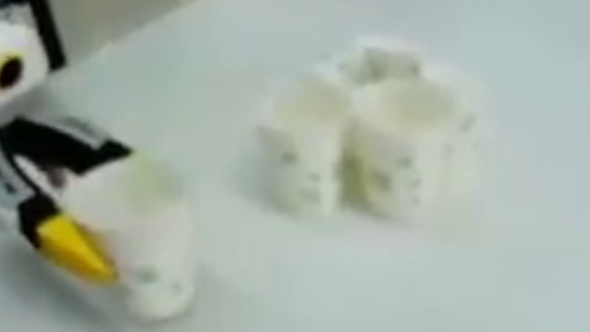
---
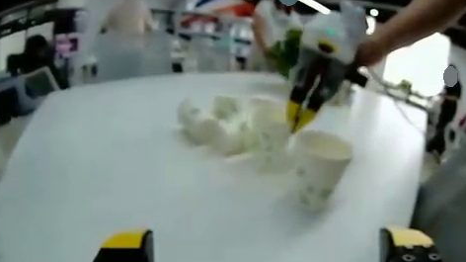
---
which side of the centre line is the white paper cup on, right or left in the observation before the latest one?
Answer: left
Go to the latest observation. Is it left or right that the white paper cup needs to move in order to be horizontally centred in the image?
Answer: left
